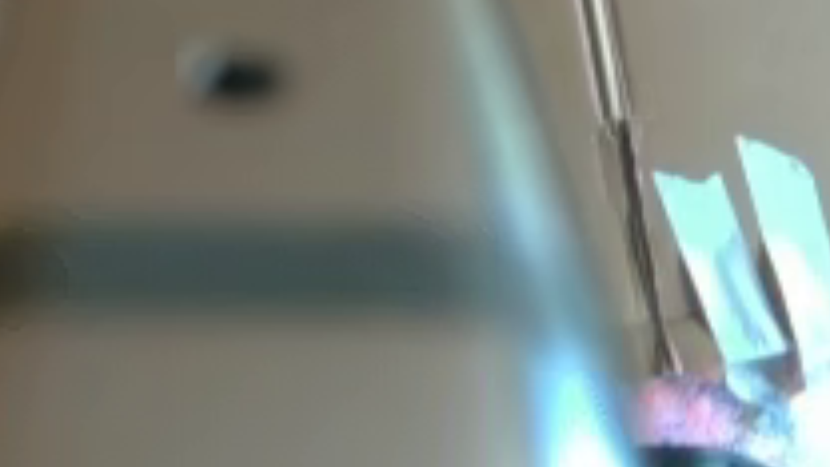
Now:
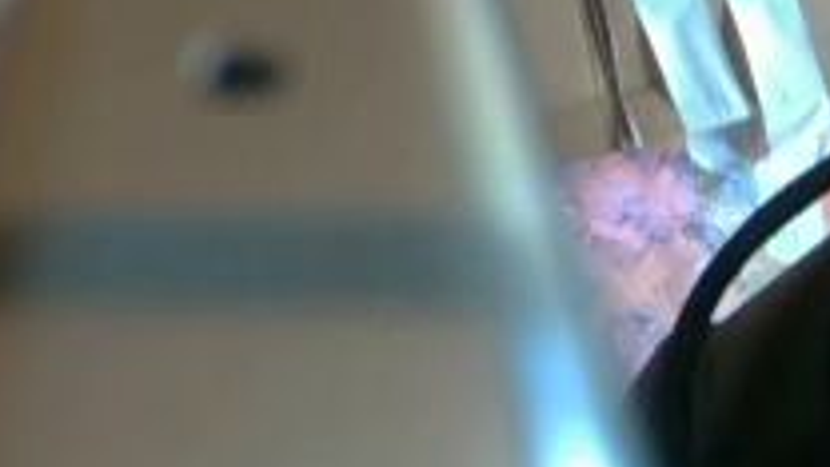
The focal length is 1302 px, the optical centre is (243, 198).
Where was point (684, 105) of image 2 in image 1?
[723, 337]
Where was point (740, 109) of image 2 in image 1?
[776, 344]
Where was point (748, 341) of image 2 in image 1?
moved
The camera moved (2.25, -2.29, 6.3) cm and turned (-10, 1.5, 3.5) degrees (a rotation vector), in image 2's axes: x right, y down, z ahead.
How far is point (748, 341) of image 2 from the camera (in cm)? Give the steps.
Same point in image 1: it moved, so can't triangulate
Depth: about 21.1 cm
